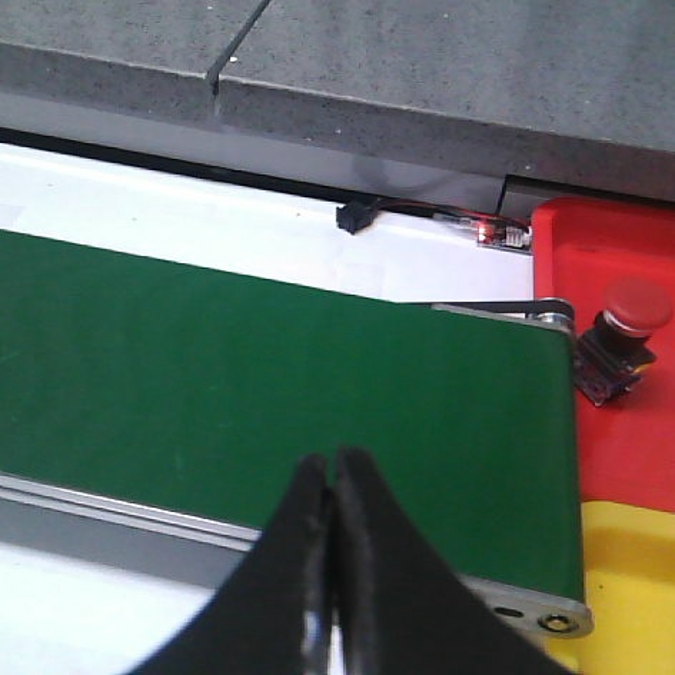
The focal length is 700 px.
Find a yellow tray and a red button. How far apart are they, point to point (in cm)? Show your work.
Yellow tray: pixel (661, 568), depth: about 35.6 cm
Red button: pixel (638, 303), depth: about 39.1 cm
Offset across the image: about 13.3 cm
Depth offset = 39.1 - 35.6 = 3.5 cm
Total distance = sqrt(offset across the image^2 + depth offset^2) = sqrt(13.3^2 + 3.5^2) = 13.8 cm
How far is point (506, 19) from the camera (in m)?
0.602
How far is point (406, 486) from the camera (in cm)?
31.4
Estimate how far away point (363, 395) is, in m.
0.347
